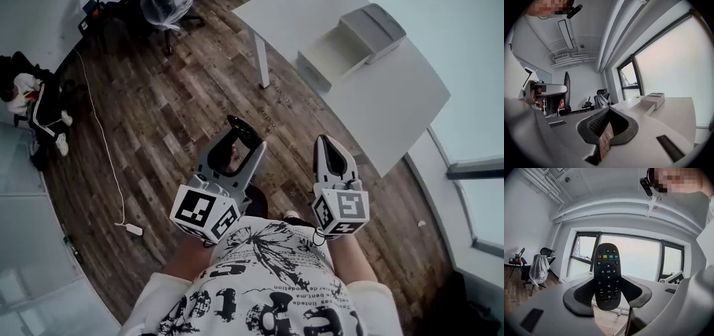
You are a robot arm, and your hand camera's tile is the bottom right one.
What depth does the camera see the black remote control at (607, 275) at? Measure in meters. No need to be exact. 0.10 m
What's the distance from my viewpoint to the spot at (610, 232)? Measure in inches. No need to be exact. 55 in
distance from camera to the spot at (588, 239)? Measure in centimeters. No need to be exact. 164 cm
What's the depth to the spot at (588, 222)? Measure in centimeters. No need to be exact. 127 cm
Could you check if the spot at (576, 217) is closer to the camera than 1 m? nope
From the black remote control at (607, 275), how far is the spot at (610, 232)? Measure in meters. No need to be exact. 1.40 m
